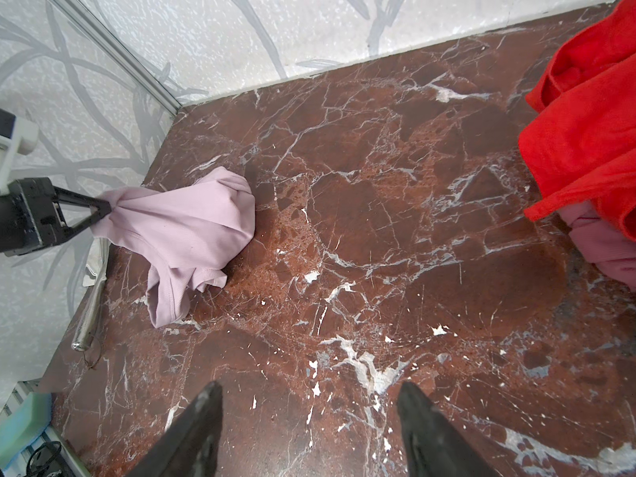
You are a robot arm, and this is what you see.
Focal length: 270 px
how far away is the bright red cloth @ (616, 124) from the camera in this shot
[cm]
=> It's roughly 20.0 centimetres from the lens.
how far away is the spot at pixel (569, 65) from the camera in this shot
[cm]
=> It's roughly 24.1 centimetres from the lens.
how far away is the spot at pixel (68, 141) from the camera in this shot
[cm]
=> It's roughly 59.1 centimetres from the lens.
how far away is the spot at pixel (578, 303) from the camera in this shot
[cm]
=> It's roughly 23.7 centimetres from the lens.
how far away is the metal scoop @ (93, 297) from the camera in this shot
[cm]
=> It's roughly 52.6 centimetres from the lens.
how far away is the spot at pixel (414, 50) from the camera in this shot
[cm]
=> It's roughly 43.4 centimetres from the lens.
